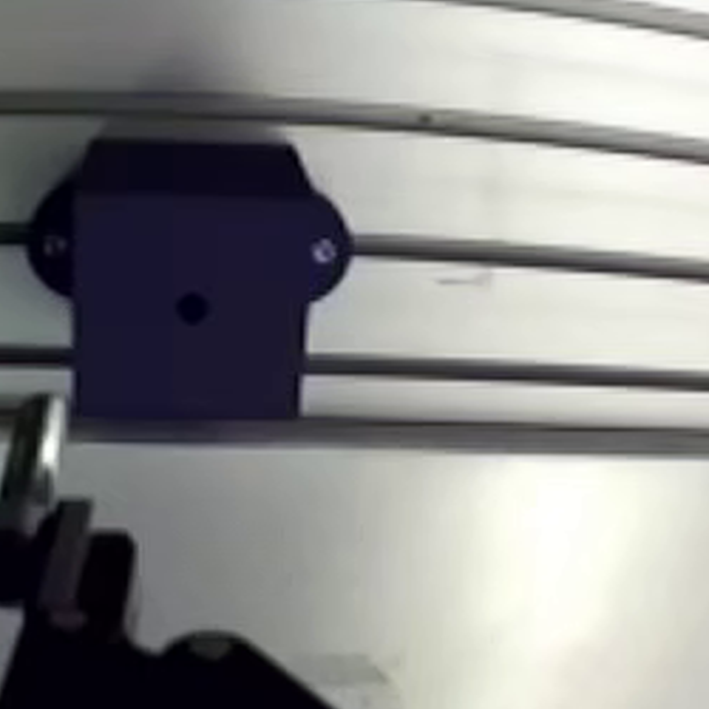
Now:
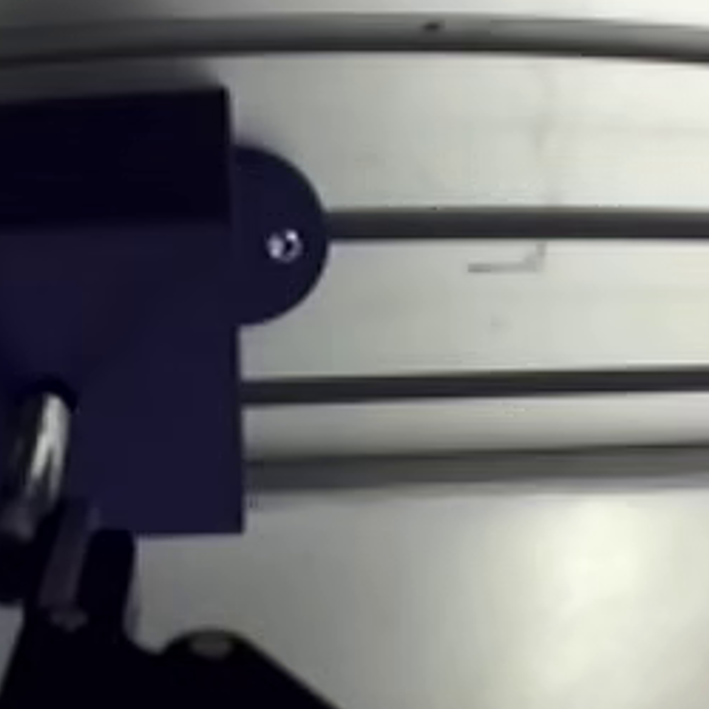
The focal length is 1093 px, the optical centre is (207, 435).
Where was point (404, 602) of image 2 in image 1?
[382, 538]
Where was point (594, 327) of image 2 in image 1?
[523, 330]
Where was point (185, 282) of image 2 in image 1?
[284, 238]
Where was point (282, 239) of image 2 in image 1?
[321, 247]
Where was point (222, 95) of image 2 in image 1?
[291, 149]
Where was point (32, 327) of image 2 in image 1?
[187, 260]
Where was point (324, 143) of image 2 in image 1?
[352, 187]
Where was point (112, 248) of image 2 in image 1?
[243, 213]
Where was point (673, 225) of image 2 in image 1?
[579, 261]
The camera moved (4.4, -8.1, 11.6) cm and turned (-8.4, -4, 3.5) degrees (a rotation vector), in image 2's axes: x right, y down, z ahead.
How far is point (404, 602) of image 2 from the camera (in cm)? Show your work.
Same point in image 1: (382, 538)
Lens distortion: small
Corrected for the turn = (382, 538) rotated by (8.4, 4, -3.5) degrees = (462, 364)
Shift in y = 364 - 602 = -238 px
Pixels from centre = 364 - 435 = -71 px
Depth = (focal length * move down - pixels from centre * move ahead) / shift = (1093 * (-8.1) - (-71) * 11.6) / (-238) = (-8853.3 - (-823.6)) / (-238) = -8029.7 / (-238) = 33.7 cm
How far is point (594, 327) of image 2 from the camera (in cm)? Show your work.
Same point in image 1: (523, 330)
Lens distortion: too large to triangulate
Depth by eye: about 28.3 cm
